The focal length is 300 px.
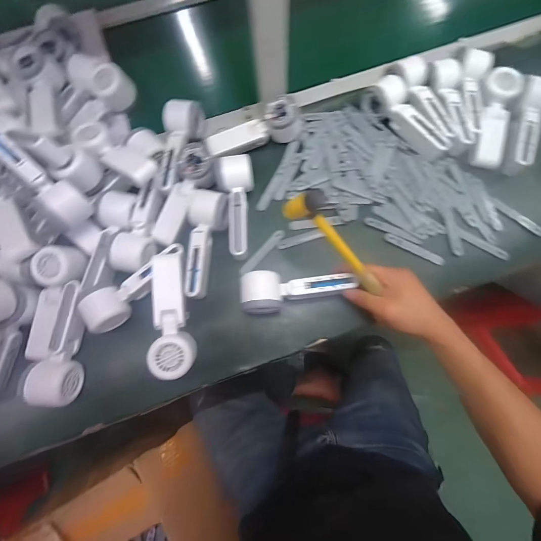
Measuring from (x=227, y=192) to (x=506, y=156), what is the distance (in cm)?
45.5

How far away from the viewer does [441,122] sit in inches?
19.03

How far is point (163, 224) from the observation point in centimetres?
46.8

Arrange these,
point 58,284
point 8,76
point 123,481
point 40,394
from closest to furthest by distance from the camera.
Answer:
point 40,394, point 58,284, point 8,76, point 123,481

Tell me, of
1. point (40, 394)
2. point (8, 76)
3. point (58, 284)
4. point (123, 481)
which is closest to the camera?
point (40, 394)

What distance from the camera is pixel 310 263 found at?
47.8 cm

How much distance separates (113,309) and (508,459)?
53.5 cm

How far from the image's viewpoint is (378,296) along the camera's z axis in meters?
0.395

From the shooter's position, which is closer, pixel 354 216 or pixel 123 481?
pixel 354 216

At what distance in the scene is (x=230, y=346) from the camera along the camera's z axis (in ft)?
1.466

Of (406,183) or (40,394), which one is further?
(406,183)

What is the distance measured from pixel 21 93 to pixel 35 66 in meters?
0.046

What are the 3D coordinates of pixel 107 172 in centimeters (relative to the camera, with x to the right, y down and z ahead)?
(-24.9, -15.0, 45.1)

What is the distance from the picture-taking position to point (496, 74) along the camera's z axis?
49.5cm

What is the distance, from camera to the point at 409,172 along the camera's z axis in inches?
19.42

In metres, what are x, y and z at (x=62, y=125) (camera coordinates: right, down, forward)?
(-0.323, -0.225, 0.459)

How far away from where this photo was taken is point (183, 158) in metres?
0.468

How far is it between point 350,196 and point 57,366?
1.594 feet

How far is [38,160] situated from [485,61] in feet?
2.297

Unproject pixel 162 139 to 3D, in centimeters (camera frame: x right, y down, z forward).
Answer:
(-17.6, -21.3, 48.2)

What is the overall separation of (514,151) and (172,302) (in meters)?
0.575

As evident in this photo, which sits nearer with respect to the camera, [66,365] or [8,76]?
[66,365]

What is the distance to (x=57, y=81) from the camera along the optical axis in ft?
1.544
